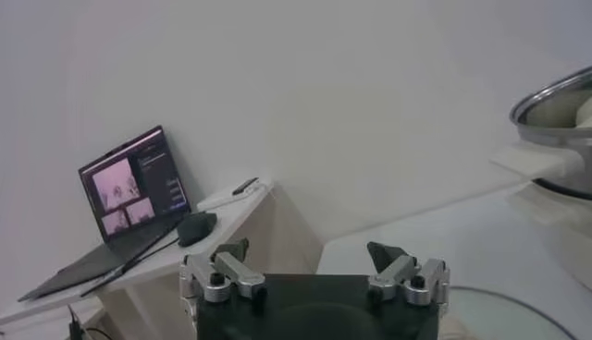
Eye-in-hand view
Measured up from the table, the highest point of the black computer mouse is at 24.5 cm.
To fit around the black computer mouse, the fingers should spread 7.7 cm.
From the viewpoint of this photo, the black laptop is 87.1 cm away.
